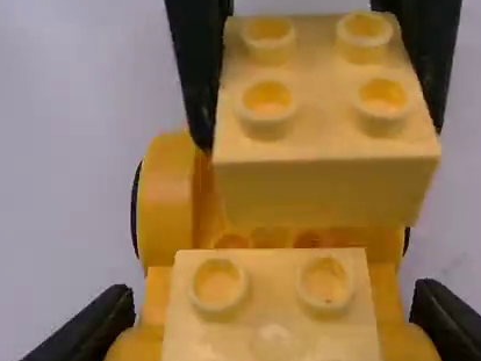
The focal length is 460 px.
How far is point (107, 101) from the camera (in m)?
0.16
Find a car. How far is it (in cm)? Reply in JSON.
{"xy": [169, 201], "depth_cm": 9.1}
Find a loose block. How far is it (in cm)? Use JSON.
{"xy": [328, 189], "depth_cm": 7.0}
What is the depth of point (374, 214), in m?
0.08
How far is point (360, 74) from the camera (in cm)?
7.3
